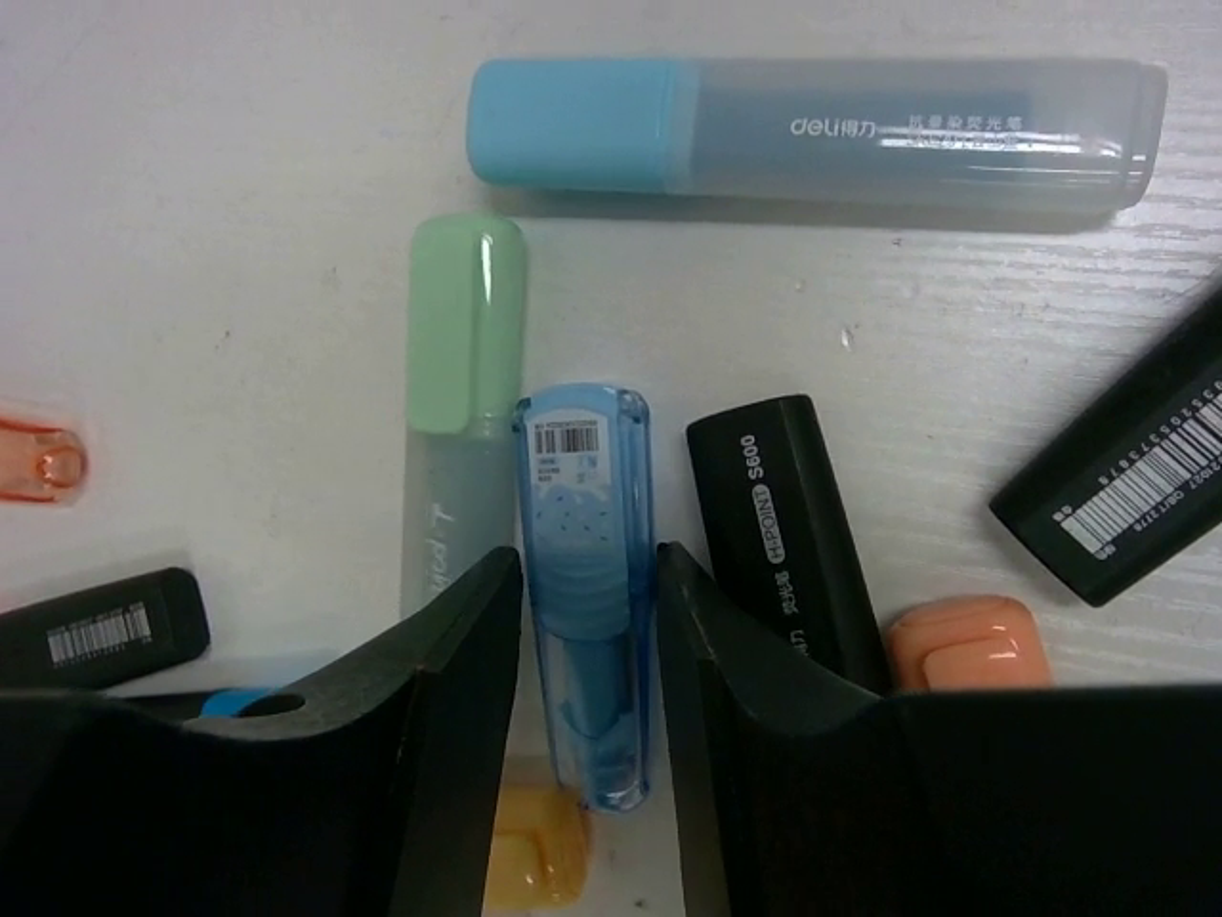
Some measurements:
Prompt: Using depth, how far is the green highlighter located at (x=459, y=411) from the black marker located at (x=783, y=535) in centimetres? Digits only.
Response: 6.6

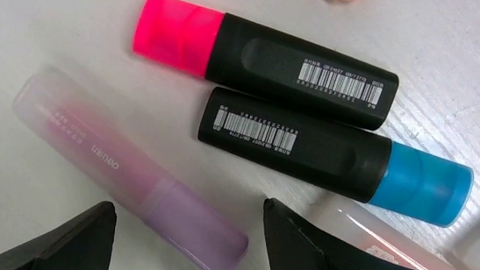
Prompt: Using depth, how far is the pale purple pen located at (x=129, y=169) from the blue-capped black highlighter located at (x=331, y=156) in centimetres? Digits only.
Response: 8.2

